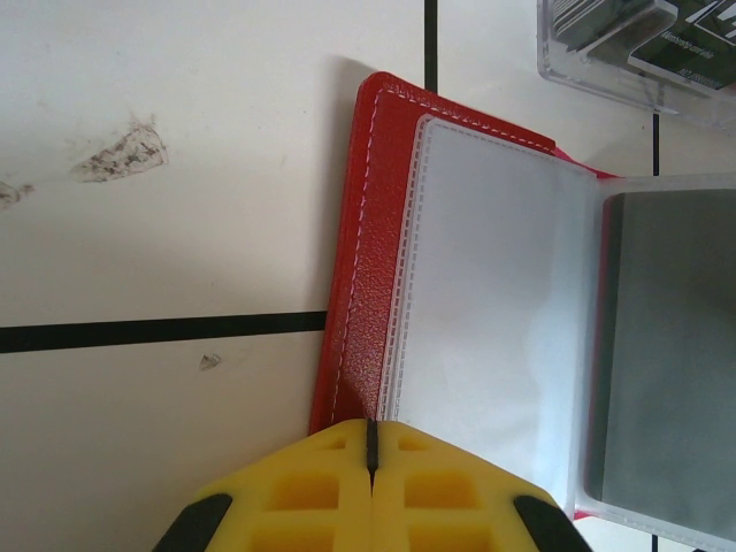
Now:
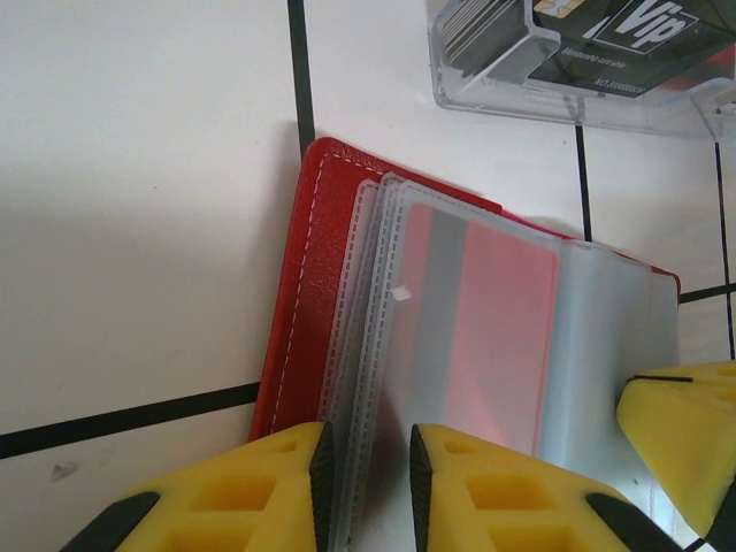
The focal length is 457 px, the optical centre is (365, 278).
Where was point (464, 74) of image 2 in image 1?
[568, 48]
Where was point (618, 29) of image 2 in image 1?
[719, 15]
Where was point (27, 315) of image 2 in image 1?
[192, 213]
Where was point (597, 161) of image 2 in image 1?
[669, 150]
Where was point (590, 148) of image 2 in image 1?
[664, 137]
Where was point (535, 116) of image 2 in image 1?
[620, 98]
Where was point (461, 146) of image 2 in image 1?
[556, 117]
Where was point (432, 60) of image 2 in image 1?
[540, 32]
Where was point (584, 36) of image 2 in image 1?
[687, 19]
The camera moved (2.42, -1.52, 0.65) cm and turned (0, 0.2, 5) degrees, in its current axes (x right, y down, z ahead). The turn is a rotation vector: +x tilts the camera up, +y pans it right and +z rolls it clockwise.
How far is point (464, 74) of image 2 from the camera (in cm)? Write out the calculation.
Same point in image 1: (568, 48)
Lens distortion: small
Corrected for the turn = (568, 48) rotated by (0, -0.2, -5) degrees = (545, 32)
Shift in x = 545 - 464 = 81 px
Pixels from centre = 545 - 365 = 180 px
Depth = (focal length * move right - pixels from centre * move ahead) / shift = (457 * 2.42 - 180 * 0.65) / 81 = (1105.94 - 117) / 81 = 988.94 / 81 = 12.2 cm
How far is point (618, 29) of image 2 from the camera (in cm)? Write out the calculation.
Same point in image 1: (719, 15)
Lens distortion: small
Corrected for the turn = (719, 15) rotated by (0, -0.2, -5) degrees = (692, -14)
Shift in x = 692 - 618 = 74 px
Pixels from centre = 692 - 365 = 327 px
Depth = (focal length * move right - pixels from centre * move ahead) / shift = (457 * 2.42 - 327 * 0.65) / 74 = (1105.94 - 212.55) / 74 = 893.39 / 74 = 12.1 cm
